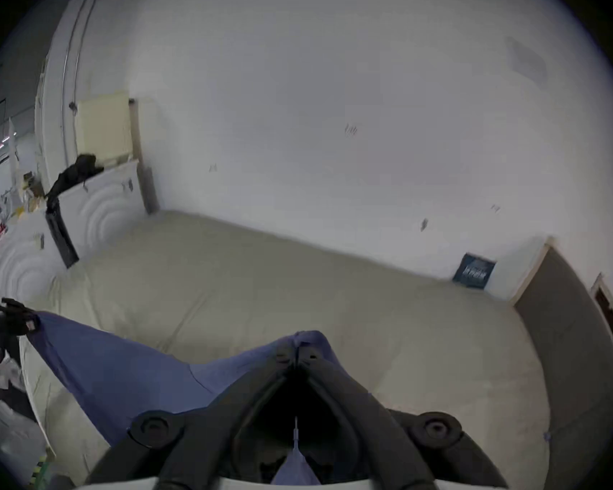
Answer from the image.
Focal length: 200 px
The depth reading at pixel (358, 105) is 578mm.
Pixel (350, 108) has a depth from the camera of 593mm.
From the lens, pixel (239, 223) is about 987mm away.
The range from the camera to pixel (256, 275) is 651mm.
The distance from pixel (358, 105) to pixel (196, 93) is 762mm.
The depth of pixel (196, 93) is 718mm.
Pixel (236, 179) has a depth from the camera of 881mm.
